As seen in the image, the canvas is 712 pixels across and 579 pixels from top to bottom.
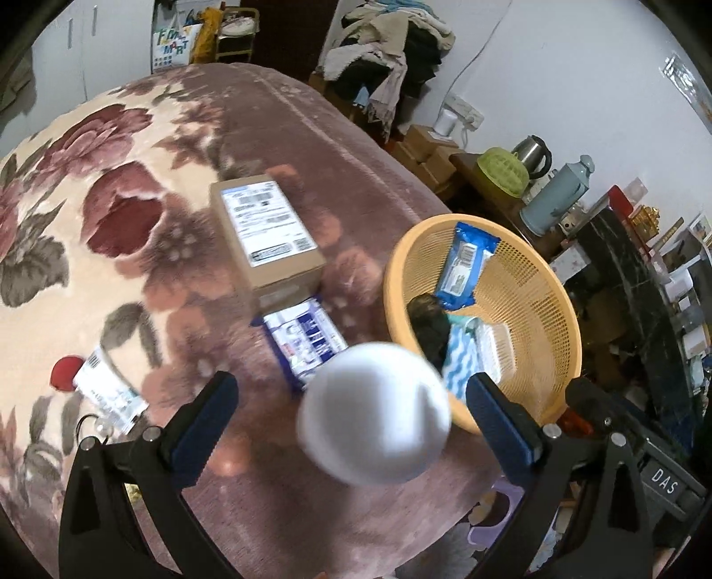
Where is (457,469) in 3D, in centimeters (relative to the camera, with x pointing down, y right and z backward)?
(20.4, 12.1, -26.1)

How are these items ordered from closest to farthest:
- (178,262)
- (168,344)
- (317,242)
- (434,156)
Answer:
(168,344) → (178,262) → (317,242) → (434,156)

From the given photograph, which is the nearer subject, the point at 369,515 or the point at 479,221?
the point at 369,515

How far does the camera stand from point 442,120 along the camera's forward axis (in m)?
1.244

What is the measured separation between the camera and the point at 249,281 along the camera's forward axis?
0.812ft

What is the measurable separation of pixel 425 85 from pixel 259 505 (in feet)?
6.276

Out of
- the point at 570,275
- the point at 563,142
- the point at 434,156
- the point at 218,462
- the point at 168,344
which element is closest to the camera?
the point at 218,462

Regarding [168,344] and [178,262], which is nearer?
[168,344]

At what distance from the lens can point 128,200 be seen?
304 mm

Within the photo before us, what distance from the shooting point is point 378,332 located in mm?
342

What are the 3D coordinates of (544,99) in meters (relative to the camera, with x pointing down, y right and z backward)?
(-0.937, 0.898, -0.799)

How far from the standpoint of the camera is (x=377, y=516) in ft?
0.720

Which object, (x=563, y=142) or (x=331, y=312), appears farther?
(x=563, y=142)

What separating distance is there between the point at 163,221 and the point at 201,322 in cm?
17.9

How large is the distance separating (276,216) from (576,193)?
906 millimetres

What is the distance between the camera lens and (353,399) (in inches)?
6.13

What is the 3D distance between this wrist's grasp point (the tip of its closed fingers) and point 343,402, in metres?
0.037

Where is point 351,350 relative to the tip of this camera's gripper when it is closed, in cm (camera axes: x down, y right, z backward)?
(-0.1, -0.2, -4.4)

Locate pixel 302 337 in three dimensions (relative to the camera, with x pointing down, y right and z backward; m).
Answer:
(0.043, -0.057, -0.290)

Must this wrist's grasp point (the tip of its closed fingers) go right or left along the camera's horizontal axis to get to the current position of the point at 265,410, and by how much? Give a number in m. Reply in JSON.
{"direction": "left", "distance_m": 0.092}

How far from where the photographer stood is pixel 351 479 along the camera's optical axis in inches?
5.44

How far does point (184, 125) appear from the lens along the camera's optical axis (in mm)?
405

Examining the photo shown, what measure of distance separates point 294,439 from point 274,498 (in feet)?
0.227

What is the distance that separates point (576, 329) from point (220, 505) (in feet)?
1.531

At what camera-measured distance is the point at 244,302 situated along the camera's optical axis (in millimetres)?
285

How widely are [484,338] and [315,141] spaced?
46.2 centimetres

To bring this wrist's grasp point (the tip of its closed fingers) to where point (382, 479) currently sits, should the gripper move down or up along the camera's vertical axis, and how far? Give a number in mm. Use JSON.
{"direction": "down", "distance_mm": 76}
